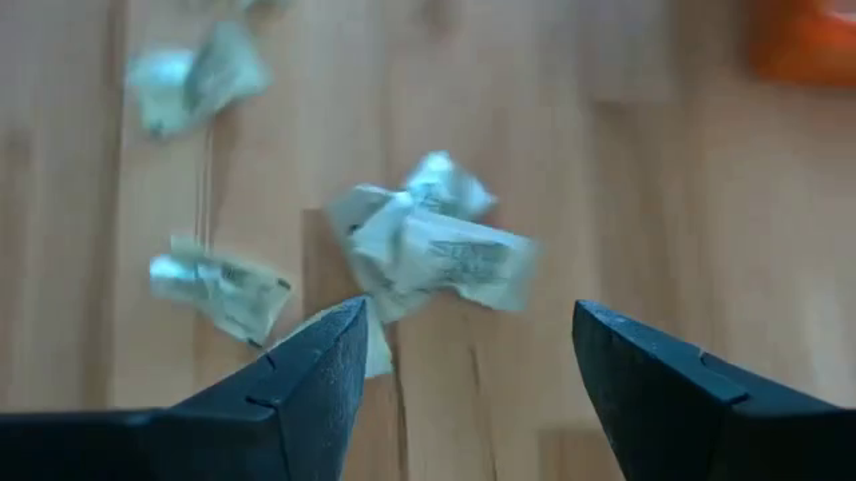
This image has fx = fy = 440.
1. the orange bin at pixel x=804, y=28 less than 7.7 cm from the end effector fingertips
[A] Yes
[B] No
B
